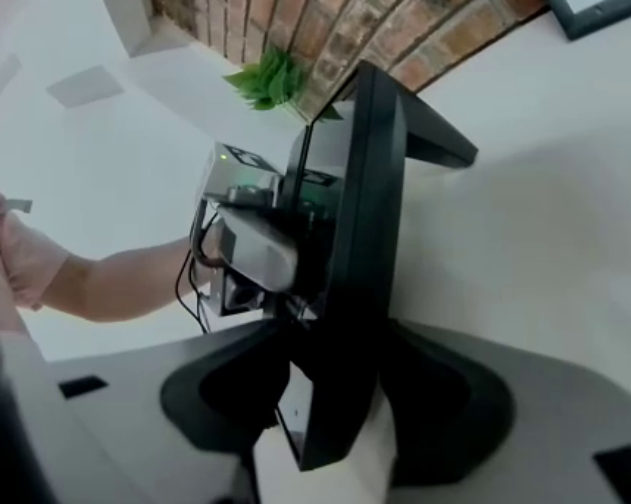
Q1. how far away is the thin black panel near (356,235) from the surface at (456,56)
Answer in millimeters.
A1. It's about 327 millimeters.

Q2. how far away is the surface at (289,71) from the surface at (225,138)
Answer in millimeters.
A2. It's about 236 millimeters.

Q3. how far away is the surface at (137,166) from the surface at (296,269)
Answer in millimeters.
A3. It's about 636 millimeters.

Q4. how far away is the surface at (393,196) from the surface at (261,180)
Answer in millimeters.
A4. It's about 141 millimeters.

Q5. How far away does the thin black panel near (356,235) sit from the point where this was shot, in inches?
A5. I'd estimate 3.5 inches.

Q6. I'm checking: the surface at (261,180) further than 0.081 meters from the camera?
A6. yes

